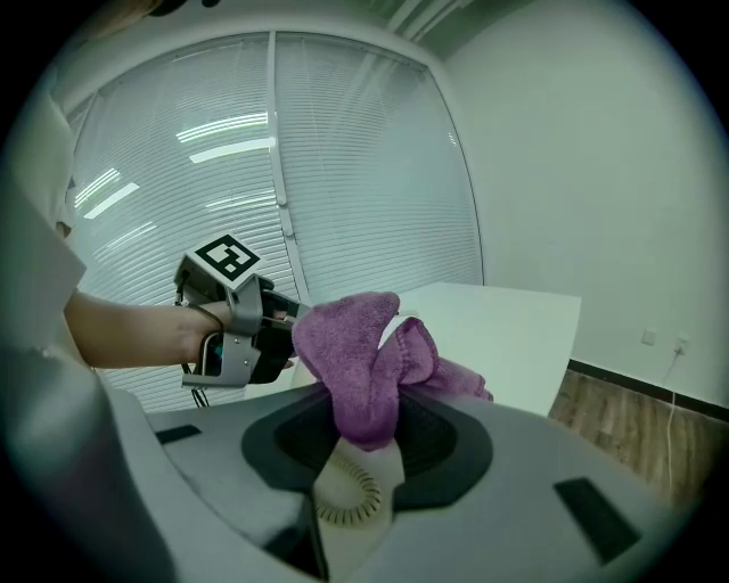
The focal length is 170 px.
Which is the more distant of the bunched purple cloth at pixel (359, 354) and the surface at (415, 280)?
The surface at (415, 280), by depth.
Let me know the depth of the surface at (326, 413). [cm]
That's 7.6 centimetres.
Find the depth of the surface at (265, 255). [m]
About 0.524 metres.
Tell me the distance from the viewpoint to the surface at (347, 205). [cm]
Close to 63.2 centimetres.
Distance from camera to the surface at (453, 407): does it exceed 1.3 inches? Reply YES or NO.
YES
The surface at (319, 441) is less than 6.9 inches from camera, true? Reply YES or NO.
YES
